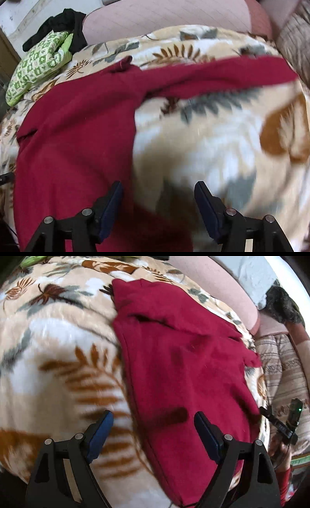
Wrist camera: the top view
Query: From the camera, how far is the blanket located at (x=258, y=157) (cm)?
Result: approximately 13.2 centimeters
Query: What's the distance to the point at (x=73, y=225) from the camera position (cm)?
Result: approximately 5.3 centimeters
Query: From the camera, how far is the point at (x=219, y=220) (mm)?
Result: approximately 61 millimeters
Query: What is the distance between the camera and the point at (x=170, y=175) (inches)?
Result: approximately 5.8 inches
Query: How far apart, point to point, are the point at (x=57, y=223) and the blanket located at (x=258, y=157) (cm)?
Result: approximately 20.0 centimeters
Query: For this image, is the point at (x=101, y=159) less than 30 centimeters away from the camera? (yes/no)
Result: yes
